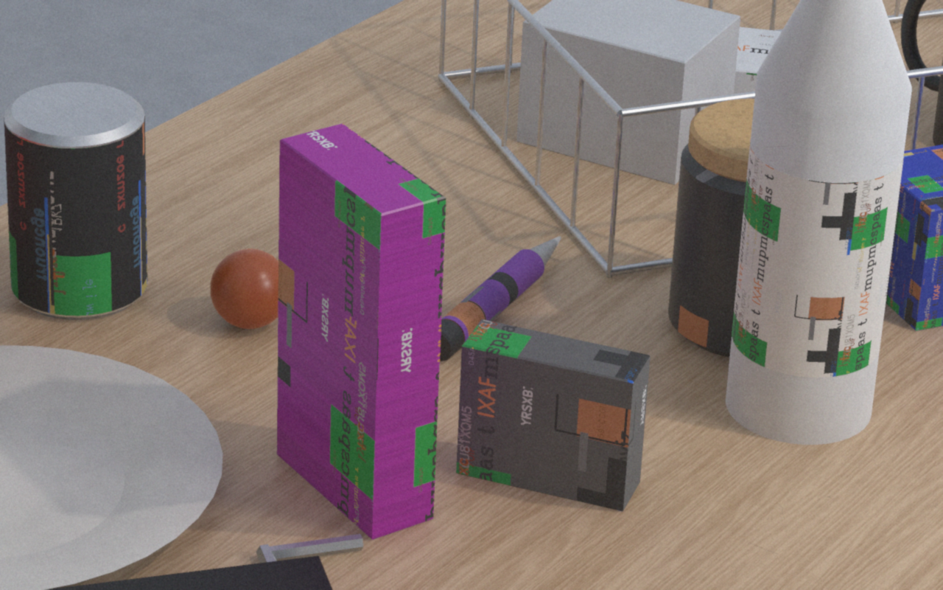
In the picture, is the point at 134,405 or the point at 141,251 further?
the point at 141,251

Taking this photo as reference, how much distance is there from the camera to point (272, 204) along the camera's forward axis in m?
1.709

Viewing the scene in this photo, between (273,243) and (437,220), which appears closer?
(437,220)

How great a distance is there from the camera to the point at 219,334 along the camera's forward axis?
5.170 feet

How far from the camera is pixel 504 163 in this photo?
1767 mm

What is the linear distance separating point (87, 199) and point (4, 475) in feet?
0.574

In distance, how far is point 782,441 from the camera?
59.18 inches

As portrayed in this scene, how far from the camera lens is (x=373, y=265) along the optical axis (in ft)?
4.402

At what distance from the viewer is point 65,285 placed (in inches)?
61.72

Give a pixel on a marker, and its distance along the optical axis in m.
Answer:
[493, 296], 1.590 m

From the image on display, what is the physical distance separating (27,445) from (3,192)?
2291 mm

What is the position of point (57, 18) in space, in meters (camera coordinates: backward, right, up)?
(-4.189, -0.590, 0.394)

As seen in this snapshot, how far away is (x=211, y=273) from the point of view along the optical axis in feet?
5.361

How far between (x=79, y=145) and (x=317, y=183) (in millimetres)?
210

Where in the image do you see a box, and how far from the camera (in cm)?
(359,327), 136.8 cm

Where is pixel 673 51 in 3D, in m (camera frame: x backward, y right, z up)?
(-1.723, 0.118, 0.143)

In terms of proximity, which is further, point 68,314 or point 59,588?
point 68,314

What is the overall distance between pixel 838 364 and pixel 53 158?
419 mm

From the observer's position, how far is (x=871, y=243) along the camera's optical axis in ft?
4.767
